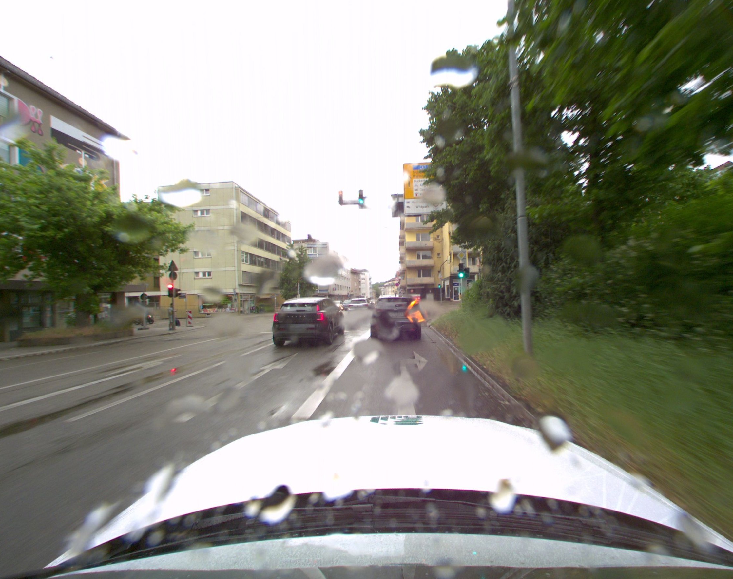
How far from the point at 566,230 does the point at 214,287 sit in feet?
159

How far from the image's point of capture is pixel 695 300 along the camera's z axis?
154 inches

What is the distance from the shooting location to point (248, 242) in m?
51.6

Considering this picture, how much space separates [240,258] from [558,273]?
47.7 meters

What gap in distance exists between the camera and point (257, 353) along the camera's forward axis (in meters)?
9.30

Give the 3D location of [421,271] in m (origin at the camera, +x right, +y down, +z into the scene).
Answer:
(9.20, -2.94, 51.96)

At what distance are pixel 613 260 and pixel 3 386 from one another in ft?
37.9

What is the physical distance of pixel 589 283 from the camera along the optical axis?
5537 millimetres

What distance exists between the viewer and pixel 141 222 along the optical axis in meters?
14.2

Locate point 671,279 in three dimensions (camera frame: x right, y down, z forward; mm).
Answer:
(4379, -141, 4214)

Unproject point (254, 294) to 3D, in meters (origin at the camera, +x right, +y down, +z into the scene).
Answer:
(-18.16, 0.79, 54.05)

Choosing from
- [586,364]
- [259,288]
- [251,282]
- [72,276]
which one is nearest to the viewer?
[586,364]

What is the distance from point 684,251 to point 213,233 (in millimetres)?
52199

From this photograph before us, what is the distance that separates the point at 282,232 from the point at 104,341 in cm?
5246

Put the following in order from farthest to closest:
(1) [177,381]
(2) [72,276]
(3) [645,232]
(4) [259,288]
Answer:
1. (4) [259,288]
2. (2) [72,276]
3. (1) [177,381]
4. (3) [645,232]

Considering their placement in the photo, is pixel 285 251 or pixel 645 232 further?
pixel 285 251

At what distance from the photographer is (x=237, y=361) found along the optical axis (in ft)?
26.5

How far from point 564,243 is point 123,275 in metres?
20.9

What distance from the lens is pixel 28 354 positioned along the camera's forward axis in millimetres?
12504

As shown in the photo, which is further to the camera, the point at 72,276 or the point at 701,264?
the point at 72,276

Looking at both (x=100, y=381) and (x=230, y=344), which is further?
(x=230, y=344)

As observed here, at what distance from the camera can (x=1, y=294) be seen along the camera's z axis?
19.6 metres

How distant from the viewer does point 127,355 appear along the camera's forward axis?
32.7ft
